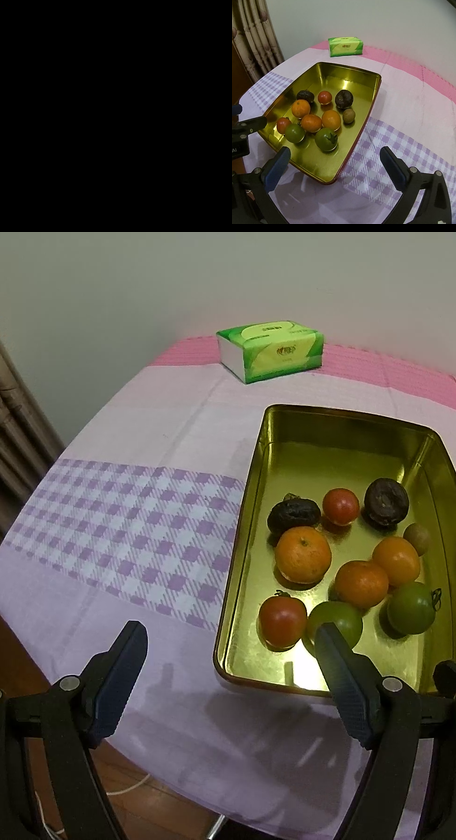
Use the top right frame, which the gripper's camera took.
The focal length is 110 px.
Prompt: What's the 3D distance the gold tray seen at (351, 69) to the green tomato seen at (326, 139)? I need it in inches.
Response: roughly 7.0 inches

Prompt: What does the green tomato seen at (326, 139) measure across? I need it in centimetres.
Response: I'd put it at 3.5 centimetres.

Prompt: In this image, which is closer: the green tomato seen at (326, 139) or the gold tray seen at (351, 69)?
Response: The green tomato is closer.

